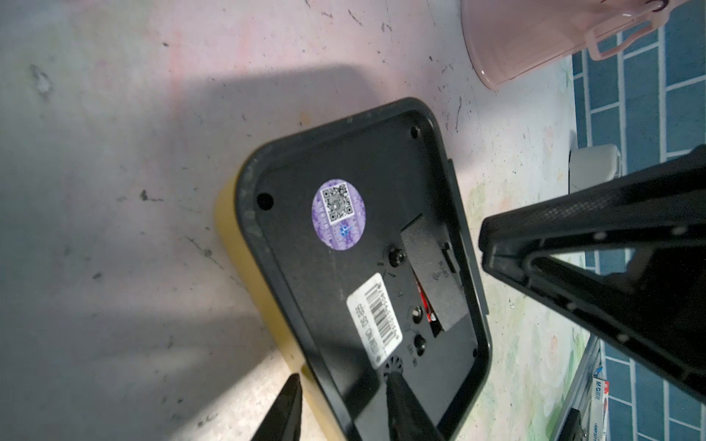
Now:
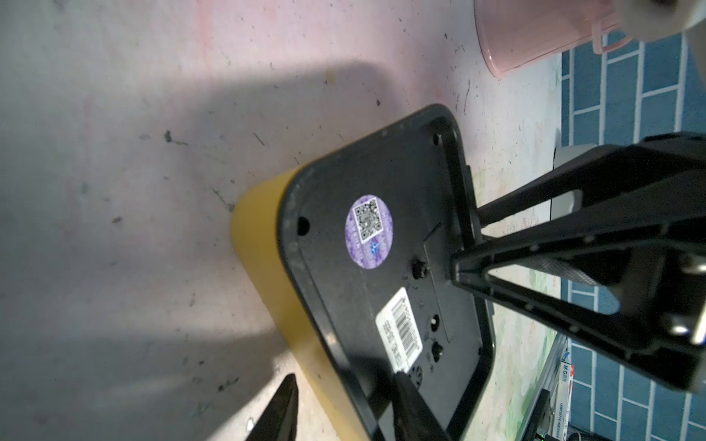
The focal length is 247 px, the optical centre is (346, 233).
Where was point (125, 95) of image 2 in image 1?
[103, 164]
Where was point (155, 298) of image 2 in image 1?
[134, 344]
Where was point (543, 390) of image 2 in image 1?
[572, 410]
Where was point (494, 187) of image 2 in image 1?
[496, 200]
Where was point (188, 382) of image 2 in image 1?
[167, 420]
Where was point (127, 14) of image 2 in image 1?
[104, 94]
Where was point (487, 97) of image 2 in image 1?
[483, 110]
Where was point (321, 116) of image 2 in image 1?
hidden
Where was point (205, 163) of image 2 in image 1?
[180, 215]
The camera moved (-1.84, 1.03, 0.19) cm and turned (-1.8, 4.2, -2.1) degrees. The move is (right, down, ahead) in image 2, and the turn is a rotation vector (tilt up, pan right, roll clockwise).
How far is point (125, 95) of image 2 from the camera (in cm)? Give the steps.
In image 1: (103, 164)
Lens distortion: small, but non-square pixels can throw off triangulation
Depth ~ 6.7 cm
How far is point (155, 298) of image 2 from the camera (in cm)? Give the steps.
In image 1: (134, 344)
Lens distortion: small, but non-square pixels can throw off triangulation
Depth ~ 7.3 cm
